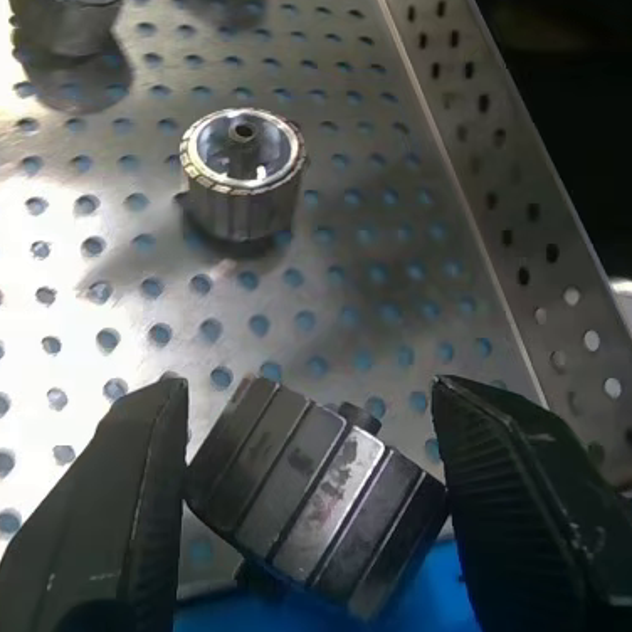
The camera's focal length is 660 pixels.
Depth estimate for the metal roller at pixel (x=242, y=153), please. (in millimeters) 199 millimeters
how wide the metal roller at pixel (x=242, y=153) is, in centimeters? 3.4 centimeters
